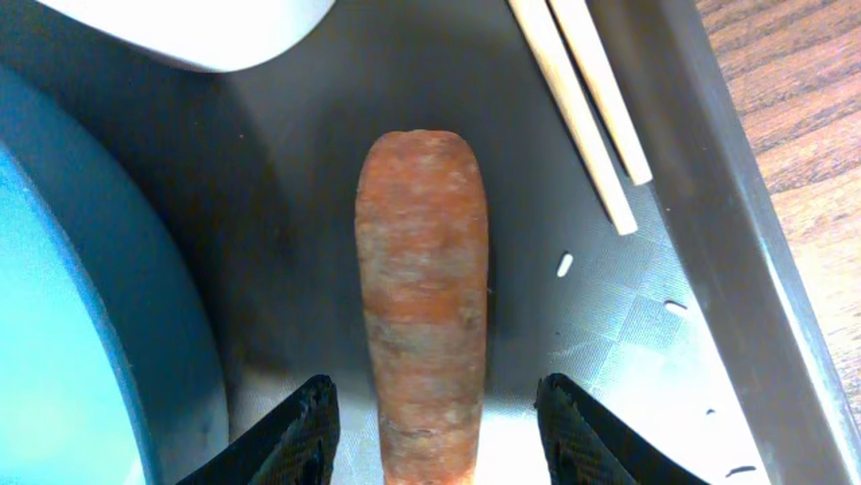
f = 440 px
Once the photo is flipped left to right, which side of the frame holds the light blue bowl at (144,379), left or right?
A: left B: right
B: right
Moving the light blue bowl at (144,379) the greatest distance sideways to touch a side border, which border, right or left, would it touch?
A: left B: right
B: right
